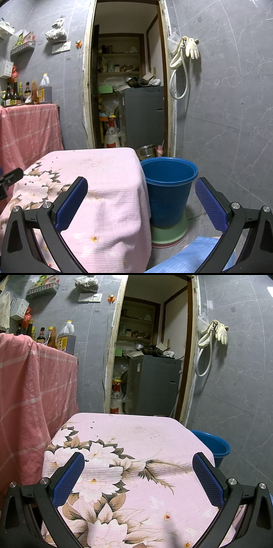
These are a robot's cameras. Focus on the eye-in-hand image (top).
**Question:** how far away is the blue bucket at (x=169, y=189) from the camera in this shot
1) 146.3 centimetres
2) 41.5 centimetres
3) 77.9 centimetres
4) 274.8 centimetres
**Answer:** 2

**Question:** From this vantage point, how far off is the open doorway at (x=126, y=94)?
1) 133.0 centimetres
2) 287.2 centimetres
3) 61.6 centimetres
**Answer:** 1

**Question:** I want to know how far the pink floral cloth at (x=103, y=174) is from the camera.
1) 64.4 centimetres
2) 21.0 centimetres
3) 113.0 centimetres
4) 36.7 centimetres
**Answer:** 4

**Question:** From this vantage point, how far off is the point at (x=158, y=215)?
1) 25.4 centimetres
2) 47.3 centimetres
**Answer:** 2

**Question:** Camera distance of the point at (x=114, y=124)?
1) 361.5 centimetres
2) 196.3 centimetres
3) 665.9 centimetres
**Answer:** 2

**Question:** Determine the distance from the point at (x=87, y=177) to the blue bucket at (x=169, y=189).
1) 58.9 centimetres
2) 27.8 centimetres
**Answer:** 2

**Question:** distance camera the point at (x=194, y=107)
1) 95.1 centimetres
2) 436.3 centimetres
3) 203.7 centimetres
4) 44.4 centimetres
**Answer:** 1

**Question:** Give me the depth of the point at (x=113, y=113).
1) 923.6 centimetres
2) 205.4 centimetres
3) 435.6 centimetres
**Answer:** 2

